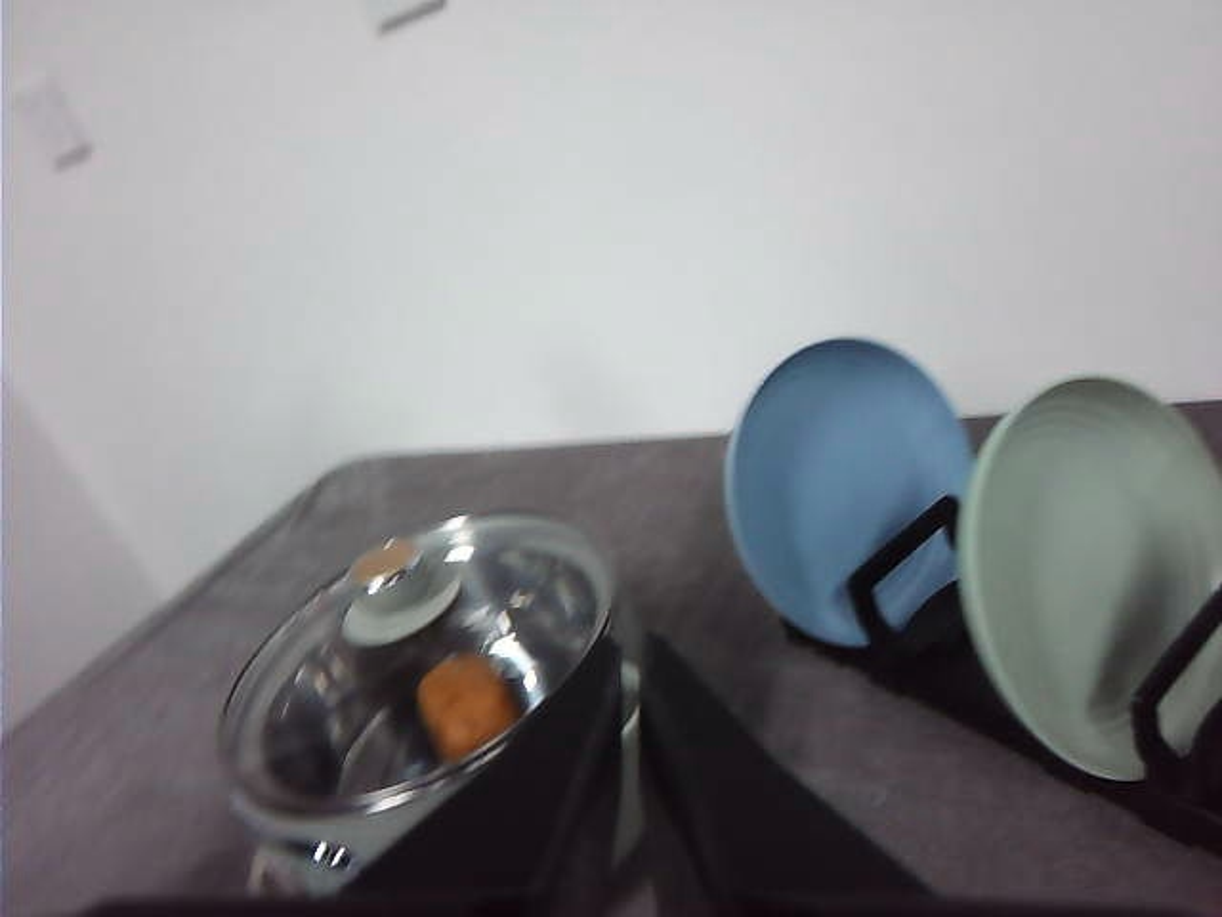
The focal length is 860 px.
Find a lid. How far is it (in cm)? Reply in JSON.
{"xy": [325, 734], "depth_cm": 53.4}
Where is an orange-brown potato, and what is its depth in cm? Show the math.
Location: (464, 702)
Edge pixels: (425, 726), (501, 679)
Span in pixels = √((501 - 425)² + (726 - 679)²) = 89 px
Actual span ≈ 5.2 cm
Distance = focal length · actual span / span in pixels = 860 · 5.2 / 89 = 50.2 cm
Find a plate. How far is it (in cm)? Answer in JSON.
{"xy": [1093, 507], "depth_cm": 46.5}
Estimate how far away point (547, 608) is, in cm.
58.0
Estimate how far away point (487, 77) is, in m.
0.797
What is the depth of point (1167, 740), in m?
0.412
